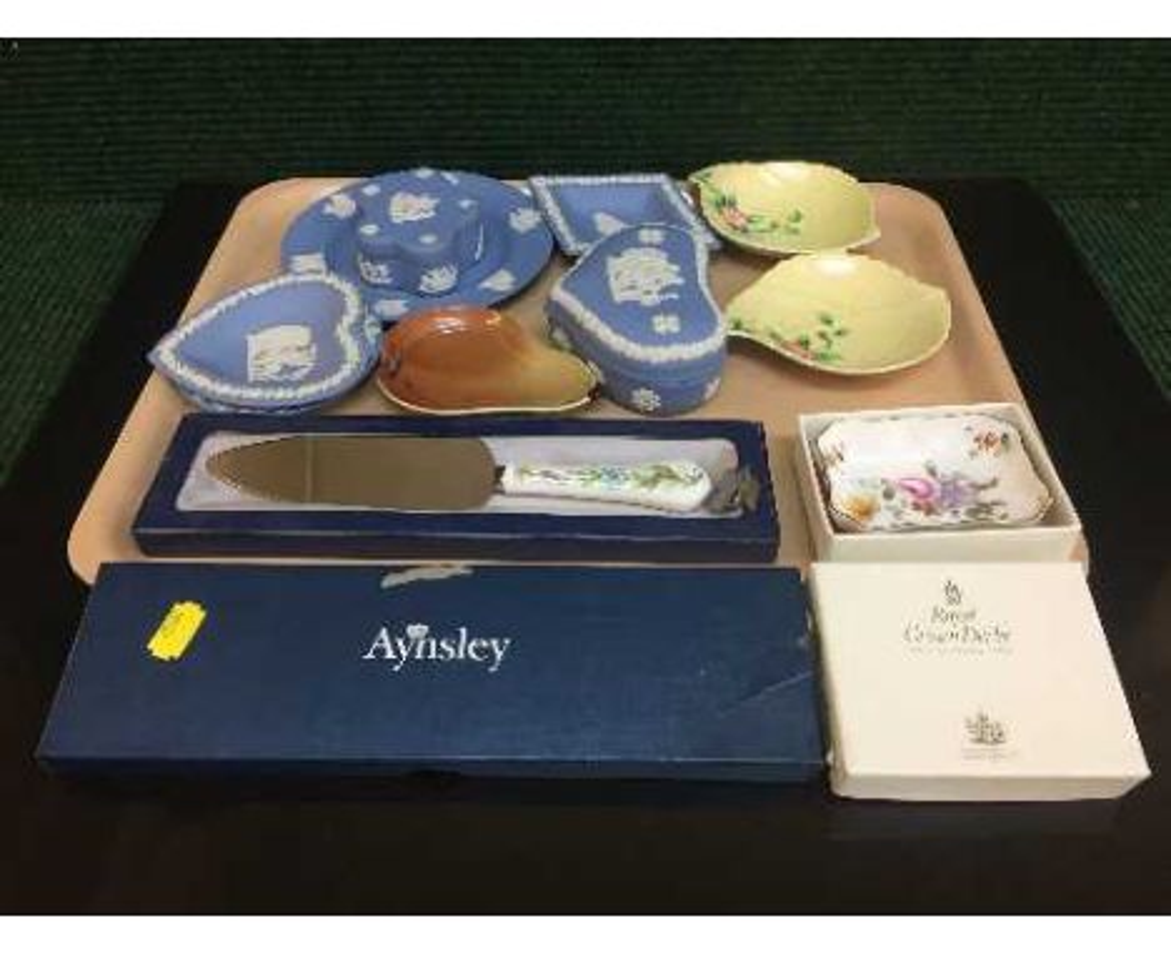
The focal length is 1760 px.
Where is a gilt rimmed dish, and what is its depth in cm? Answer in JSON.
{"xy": [929, 474], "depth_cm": 89.3}
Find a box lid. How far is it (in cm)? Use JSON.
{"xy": [444, 669], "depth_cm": 79.8}
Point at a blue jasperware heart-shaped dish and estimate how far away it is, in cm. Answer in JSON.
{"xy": [273, 346], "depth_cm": 97.7}
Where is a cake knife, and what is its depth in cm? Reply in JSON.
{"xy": [459, 474], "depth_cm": 87.6}
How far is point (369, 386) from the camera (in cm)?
96.7
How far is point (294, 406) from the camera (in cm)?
92.7
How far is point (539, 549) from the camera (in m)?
0.851
